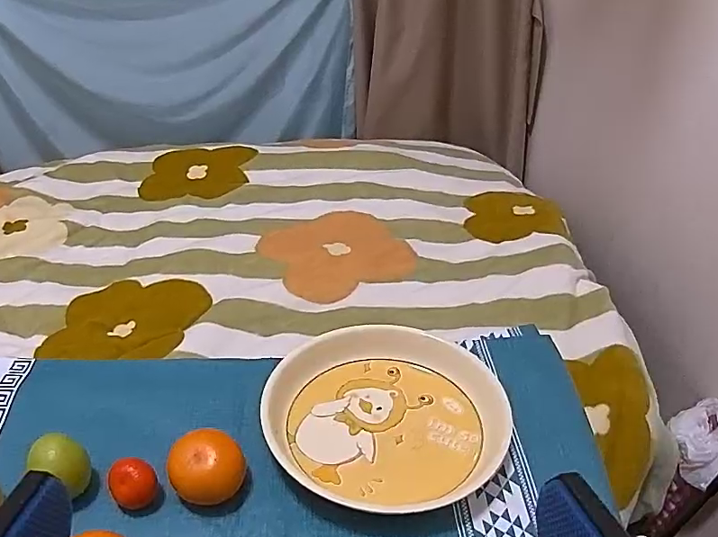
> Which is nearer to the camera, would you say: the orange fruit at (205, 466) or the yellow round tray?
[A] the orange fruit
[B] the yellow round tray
A
